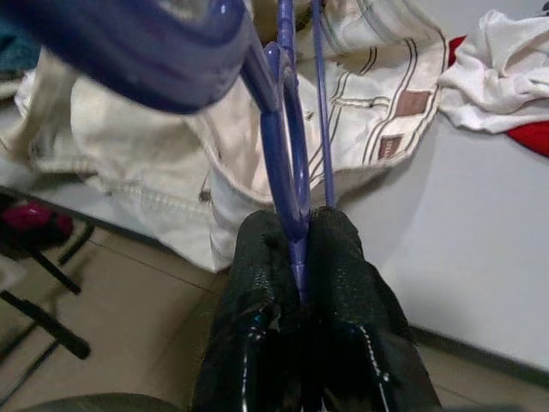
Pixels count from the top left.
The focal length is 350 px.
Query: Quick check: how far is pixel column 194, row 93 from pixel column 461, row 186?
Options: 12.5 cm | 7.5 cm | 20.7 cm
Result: 20.7 cm
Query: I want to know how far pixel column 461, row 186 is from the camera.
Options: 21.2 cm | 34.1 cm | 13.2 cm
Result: 21.2 cm
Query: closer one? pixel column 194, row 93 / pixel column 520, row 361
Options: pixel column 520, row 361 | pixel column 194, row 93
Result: pixel column 194, row 93
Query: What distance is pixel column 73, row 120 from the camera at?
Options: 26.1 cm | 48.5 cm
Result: 26.1 cm
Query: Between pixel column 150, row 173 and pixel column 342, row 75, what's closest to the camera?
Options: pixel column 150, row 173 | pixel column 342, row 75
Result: pixel column 150, row 173
